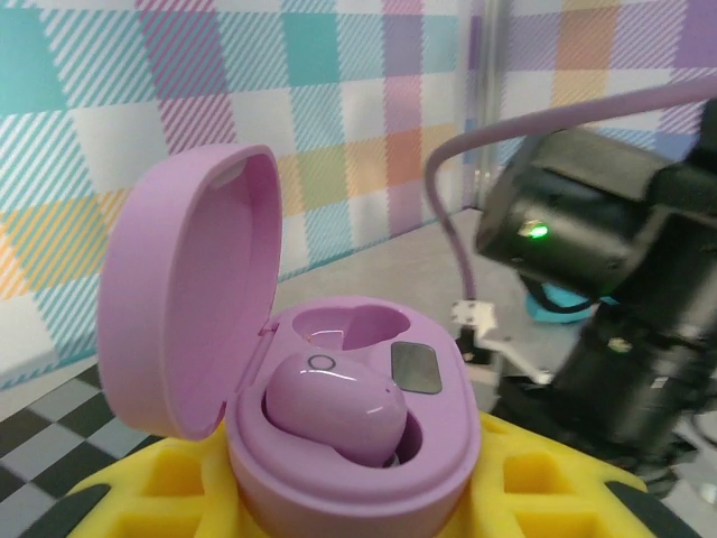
Is the surface at [610, 446] at less than 12 cm from the camera? Yes or no?

No

If I'm looking through this camera, how far away is the purple charging case at pixel [347, 495] (cm)? Leave out the unit.

5.3

How far is the surface at [399, 216] from where the picture was taken (cm)? Leave out the unit.

80.1

What's the camera depth reading for the surface at [213, 305] (cm)? Leave out the unit.

8.2

Distance from camera to the surface at [149, 466]: does it exceed 3 cm? Yes or no?

Yes

Along the viewing direction, how far away is the surface at [404, 276] (cm)? Leave out the unit.

62.5

The surface at [666, 348] or the surface at [136, 374]: which one is farther away from the camera?

surface at [666, 348]

